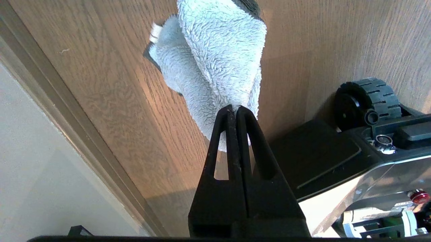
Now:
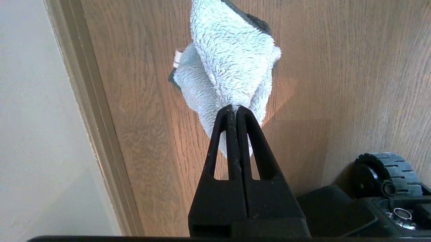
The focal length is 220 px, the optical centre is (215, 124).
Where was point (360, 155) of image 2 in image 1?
[342, 84]
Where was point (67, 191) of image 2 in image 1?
[41, 178]
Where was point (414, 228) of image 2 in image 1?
[394, 151]
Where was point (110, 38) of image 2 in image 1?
out of view
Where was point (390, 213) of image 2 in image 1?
[372, 141]
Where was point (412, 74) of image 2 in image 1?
out of view
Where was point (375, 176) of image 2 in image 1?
[357, 105]
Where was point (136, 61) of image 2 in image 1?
[75, 14]
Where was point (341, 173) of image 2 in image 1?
[324, 105]
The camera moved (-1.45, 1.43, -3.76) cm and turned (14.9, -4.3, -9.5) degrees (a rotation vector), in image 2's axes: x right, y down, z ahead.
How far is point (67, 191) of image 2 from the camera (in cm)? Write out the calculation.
In image 1: (41, 178)
Lens distortion: small
Corrected for the turn = (41, 178) rotated by (-14.9, 4.3, 9.5) degrees = (42, 208)
Shift in x = 42 - 67 = -25 px
Pixels from centre = 42 - 215 = -173 px
Depth = (focal length * move right - pixels from centre * move ahead) / shift = (220 * (-1.45) - (-173) * (-3.76)) / (-25) = (-319 - 650.48) / (-25) = -969.48 / (-25) = 38.8 cm
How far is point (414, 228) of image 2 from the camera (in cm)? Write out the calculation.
In image 1: (394, 151)
Lens distortion: small
Corrected for the turn = (394, 151) rotated by (-14.9, 4.3, 9.5) degrees = (429, 253)
Shift in y = 253 - 228 = 25 px
Pixels from centre = 253 - 124 = 129 px
Depth = (focal length * move down - pixels from centre * move ahead) / shift = (220 * 1.43 - 129 * (-3.76)) / 25 = (314.6 - (-485.04)) / 25 = 799.64 / 25 = 32.0 cm
